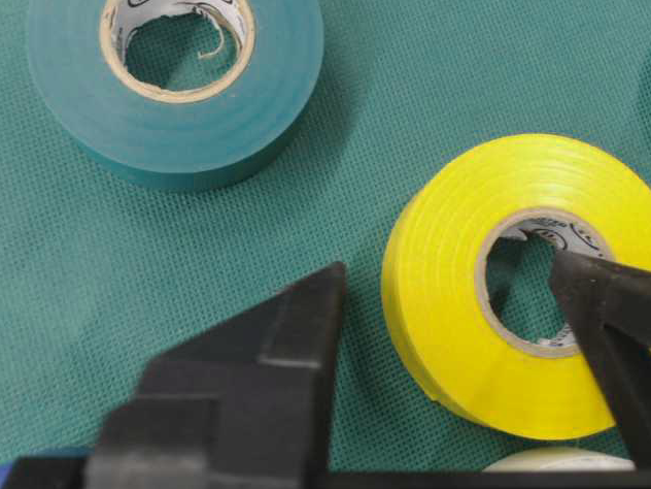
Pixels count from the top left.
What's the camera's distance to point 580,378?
~6.3 inches
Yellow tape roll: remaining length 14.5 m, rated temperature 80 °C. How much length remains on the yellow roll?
The yellow roll has 14.5 m remaining.
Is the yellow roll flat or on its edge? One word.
Flat
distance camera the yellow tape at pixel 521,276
~7.2 inches
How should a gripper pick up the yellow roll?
Pinch its ring through the hole
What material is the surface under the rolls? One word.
Fabric
